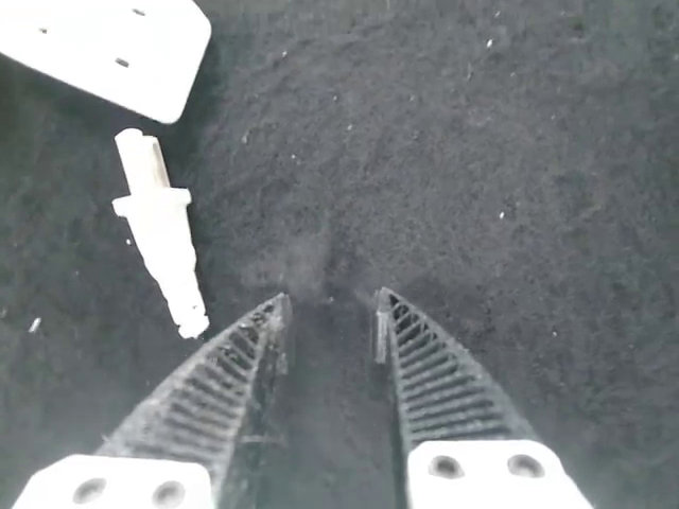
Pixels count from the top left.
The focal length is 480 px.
Need depth of the point at (382, 460) from the camera. 14.0cm
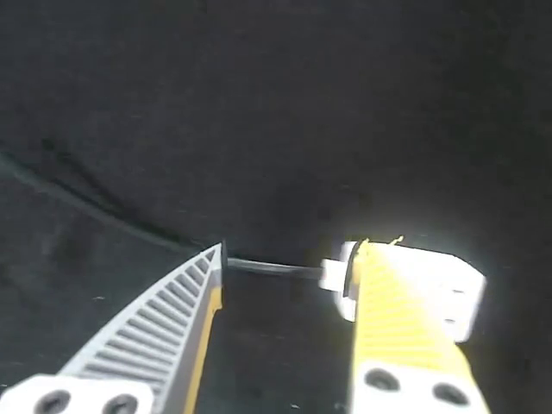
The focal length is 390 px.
Need depth of the point at (448, 353) from the camera. 8.0cm
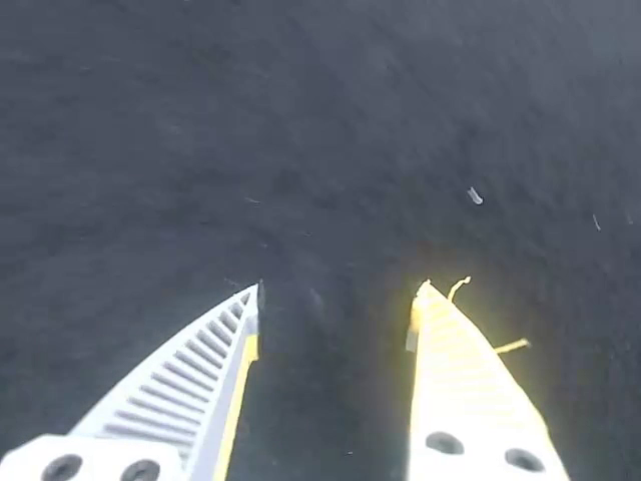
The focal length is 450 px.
Need depth of the point at (164, 384) from the camera. 8.9cm
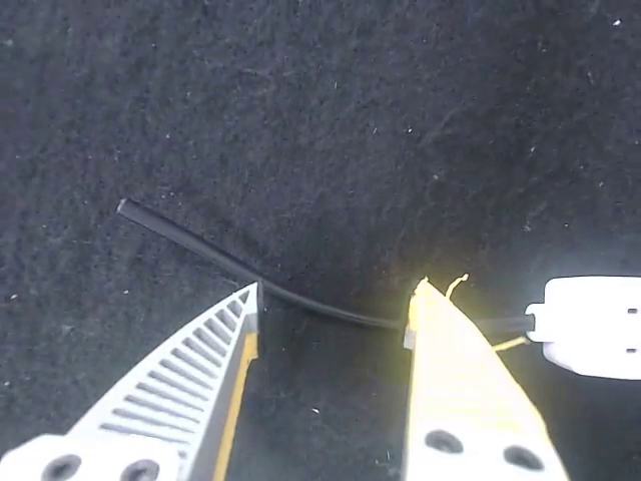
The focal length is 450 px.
Need depth of the point at (124, 326) from the camera. 14.3cm
